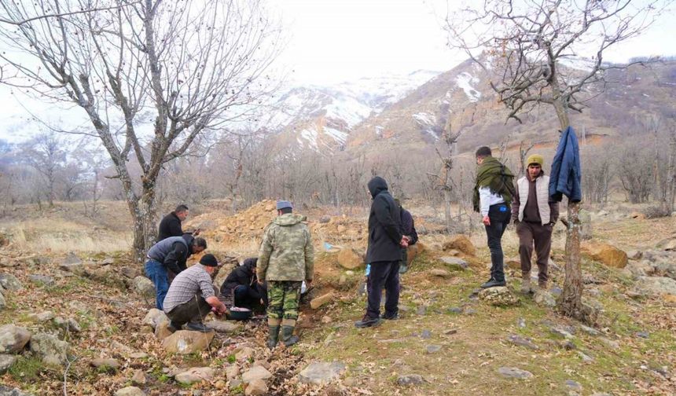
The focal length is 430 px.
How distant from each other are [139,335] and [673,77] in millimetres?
97336

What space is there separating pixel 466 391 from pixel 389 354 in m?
1.03

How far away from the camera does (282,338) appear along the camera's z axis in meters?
5.62

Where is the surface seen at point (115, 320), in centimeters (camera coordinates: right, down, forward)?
(-334, 185, 641)

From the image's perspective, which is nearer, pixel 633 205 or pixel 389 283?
pixel 389 283

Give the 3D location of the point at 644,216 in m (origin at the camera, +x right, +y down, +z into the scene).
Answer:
(17.52, 1.05, 24.28)

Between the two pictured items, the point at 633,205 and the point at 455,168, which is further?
the point at 455,168

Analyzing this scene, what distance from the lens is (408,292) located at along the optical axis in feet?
22.7

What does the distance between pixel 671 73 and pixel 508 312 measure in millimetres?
97538

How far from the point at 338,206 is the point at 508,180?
2606 cm

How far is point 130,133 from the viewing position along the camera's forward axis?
9719 mm

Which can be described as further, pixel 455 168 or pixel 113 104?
pixel 455 168

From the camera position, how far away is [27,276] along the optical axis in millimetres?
7492

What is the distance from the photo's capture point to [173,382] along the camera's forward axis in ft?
15.3

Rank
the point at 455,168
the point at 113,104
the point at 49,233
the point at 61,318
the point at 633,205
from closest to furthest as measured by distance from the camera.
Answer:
the point at 61,318, the point at 113,104, the point at 49,233, the point at 633,205, the point at 455,168

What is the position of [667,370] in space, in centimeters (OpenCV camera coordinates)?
(350, 183, 452)

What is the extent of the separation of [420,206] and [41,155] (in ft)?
148

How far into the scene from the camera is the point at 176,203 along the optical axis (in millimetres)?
43562

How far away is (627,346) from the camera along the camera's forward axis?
5.10 meters

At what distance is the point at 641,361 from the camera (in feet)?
15.4

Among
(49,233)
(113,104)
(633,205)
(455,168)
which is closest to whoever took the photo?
(113,104)

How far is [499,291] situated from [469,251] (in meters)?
2.99

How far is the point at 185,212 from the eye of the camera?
7816 millimetres
